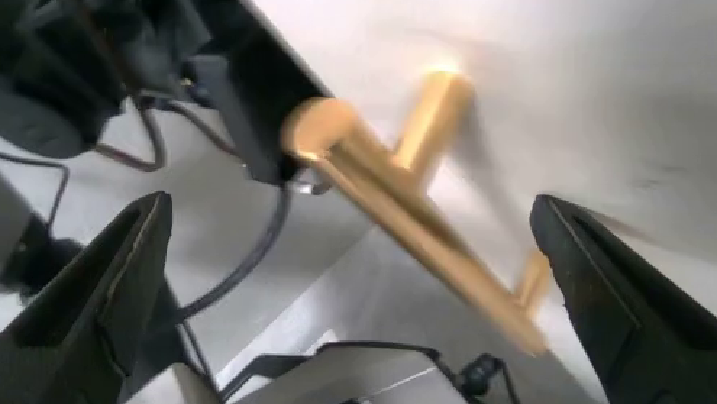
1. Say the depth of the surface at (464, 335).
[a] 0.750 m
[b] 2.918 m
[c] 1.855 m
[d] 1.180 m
[a]
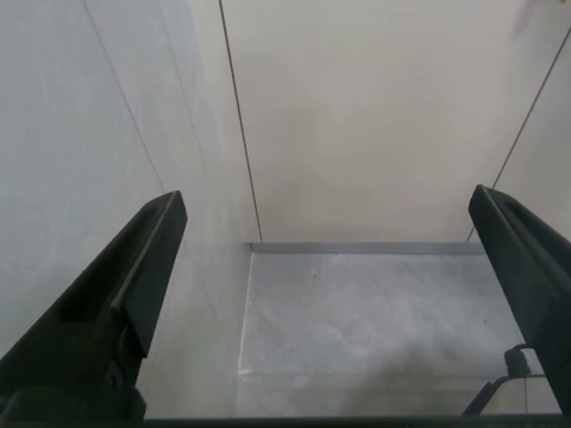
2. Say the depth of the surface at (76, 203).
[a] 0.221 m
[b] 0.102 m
[a]
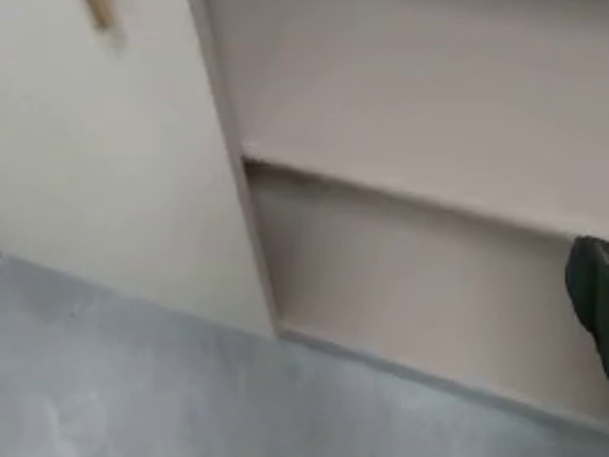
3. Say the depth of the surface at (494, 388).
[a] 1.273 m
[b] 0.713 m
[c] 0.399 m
[b]
